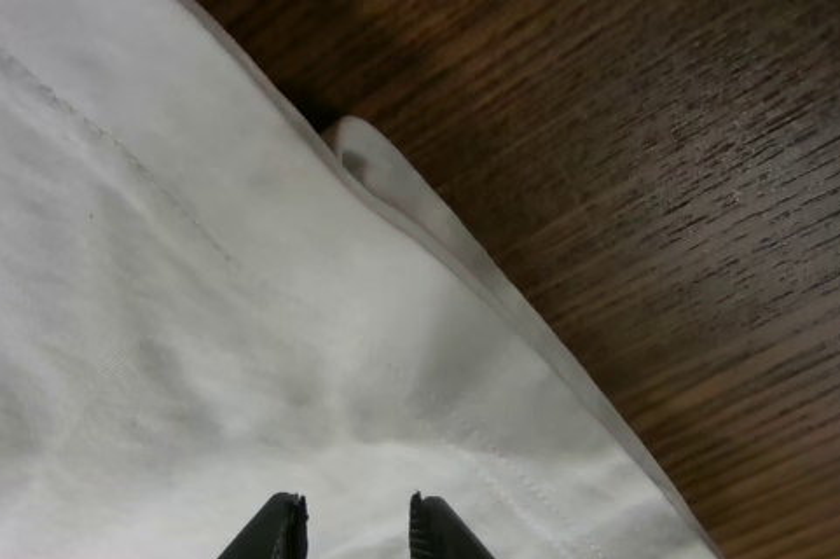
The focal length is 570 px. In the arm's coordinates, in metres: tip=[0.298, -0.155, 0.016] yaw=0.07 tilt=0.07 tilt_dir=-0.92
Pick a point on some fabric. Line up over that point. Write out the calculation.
Fabric: pixel (144, 332)
Where the gripper would land: (353, 425)
Offset right in the picture ≈ -0.040 m
Offset up in the picture ≈ 0.022 m
Picture right, in the arm's axes = (cos(yaw), sin(yaw)) = (cos(0.07), sin(0.07)) = (0.998, 0.070)
Picture up, in the arm's axes = (-sin(yaw), cos(yaw)) = (-0.070, 0.998)
Move = offset right × picture right + offset up × picture up = -0.040 × (0.998, 0.070) + 0.022 × (-0.070, 0.998) = (-0.041, 0.019) m
New position = tip + move = (0.298, -0.155) + (-0.041, 0.019) = (0.257, -0.136) m
Distance to move = √((-0.041)² + 0.019²) = 0.045 m
Lined up to begin with (within 0.02 m)? 0.045 ≥ 0.02, so no
